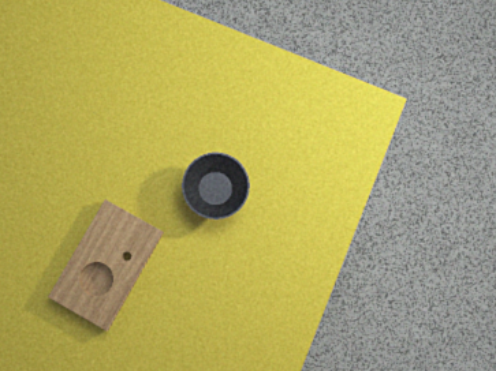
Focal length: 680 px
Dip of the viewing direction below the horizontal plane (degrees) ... 82 degrees
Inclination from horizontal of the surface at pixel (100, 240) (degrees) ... 0 degrees
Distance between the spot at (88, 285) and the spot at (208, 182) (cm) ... 19.3 cm
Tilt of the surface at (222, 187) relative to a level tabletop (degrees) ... 0 degrees
